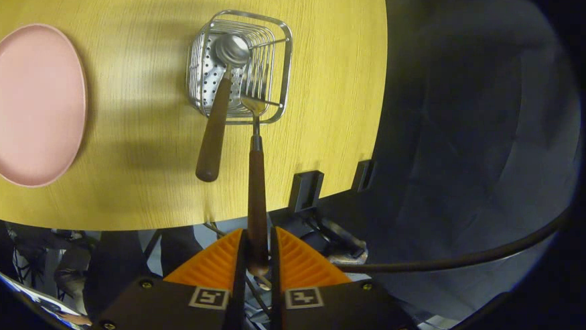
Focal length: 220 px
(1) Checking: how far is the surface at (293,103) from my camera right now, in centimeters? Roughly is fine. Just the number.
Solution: 32
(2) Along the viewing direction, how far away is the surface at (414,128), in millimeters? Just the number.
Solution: 647
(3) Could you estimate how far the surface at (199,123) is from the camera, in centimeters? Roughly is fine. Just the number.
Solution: 25
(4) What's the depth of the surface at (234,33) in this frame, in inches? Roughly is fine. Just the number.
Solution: 8
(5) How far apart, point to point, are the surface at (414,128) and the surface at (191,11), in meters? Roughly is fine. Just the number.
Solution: 0.71
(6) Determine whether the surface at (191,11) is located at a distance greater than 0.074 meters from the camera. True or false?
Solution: true
